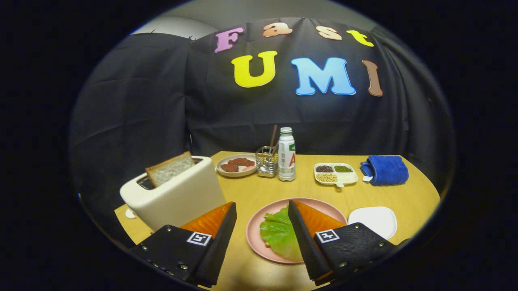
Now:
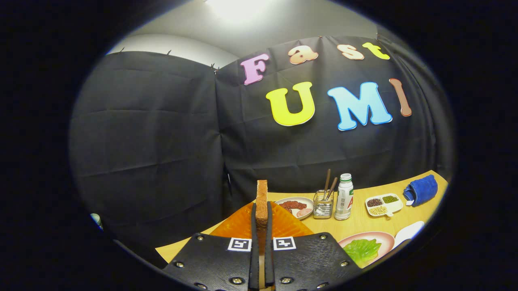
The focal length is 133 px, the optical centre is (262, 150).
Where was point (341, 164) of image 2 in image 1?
[296, 127]
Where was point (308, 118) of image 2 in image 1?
[268, 81]
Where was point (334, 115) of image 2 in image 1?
[294, 81]
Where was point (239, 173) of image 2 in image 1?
[199, 133]
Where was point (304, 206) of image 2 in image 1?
[252, 163]
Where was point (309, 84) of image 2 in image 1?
[274, 53]
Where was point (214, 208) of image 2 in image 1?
hidden
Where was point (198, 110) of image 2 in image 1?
[167, 76]
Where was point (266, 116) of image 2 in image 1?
[228, 78]
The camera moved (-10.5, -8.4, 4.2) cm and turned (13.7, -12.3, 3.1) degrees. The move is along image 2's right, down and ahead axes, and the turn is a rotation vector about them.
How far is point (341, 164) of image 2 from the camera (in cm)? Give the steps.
In image 1: (296, 127)
Lens distortion: too large to triangulate
Depth ≈ 65.8 cm
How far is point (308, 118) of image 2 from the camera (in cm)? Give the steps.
In image 1: (268, 81)
Lens distortion: too large to triangulate
Depth ≈ 75.0 cm
